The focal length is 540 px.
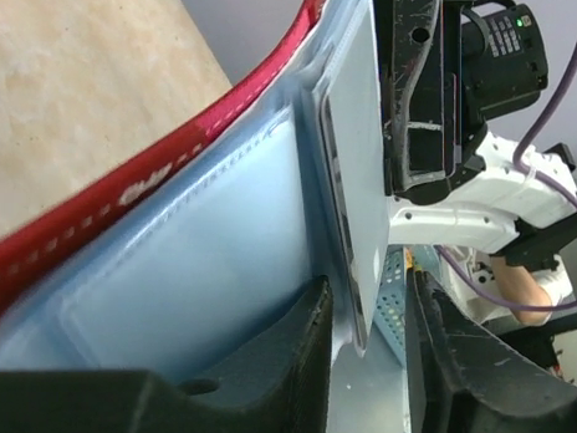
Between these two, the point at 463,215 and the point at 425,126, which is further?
the point at 463,215

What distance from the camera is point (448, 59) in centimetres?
26.0

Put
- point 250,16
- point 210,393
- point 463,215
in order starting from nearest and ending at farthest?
point 210,393, point 463,215, point 250,16

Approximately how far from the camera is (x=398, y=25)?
225mm

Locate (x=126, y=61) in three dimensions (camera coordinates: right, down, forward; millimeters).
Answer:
(-146, -142, 520)

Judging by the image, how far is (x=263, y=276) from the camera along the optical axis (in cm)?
11.6

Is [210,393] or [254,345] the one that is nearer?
[210,393]

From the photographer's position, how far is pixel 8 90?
15.22 inches

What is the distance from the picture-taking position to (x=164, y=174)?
0.312 feet

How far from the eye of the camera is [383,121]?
212 millimetres

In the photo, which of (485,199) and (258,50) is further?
(258,50)

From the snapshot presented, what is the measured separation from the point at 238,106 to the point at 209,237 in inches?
1.04

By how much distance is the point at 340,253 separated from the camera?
14.2cm

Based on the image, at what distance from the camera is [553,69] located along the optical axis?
0.678m

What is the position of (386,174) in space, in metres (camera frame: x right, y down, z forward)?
(0.037, -0.016, 0.198)

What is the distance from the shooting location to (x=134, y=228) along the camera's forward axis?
0.086 meters

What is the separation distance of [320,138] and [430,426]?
2.56 inches

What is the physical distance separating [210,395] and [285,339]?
2.9 cm

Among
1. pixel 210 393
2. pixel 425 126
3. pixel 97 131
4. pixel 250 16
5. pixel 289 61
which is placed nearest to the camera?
pixel 210 393

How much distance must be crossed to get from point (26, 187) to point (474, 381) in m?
0.356

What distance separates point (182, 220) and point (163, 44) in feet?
1.774

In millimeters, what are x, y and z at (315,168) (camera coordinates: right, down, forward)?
(7, -11, 126)

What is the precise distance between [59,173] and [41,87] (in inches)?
2.59
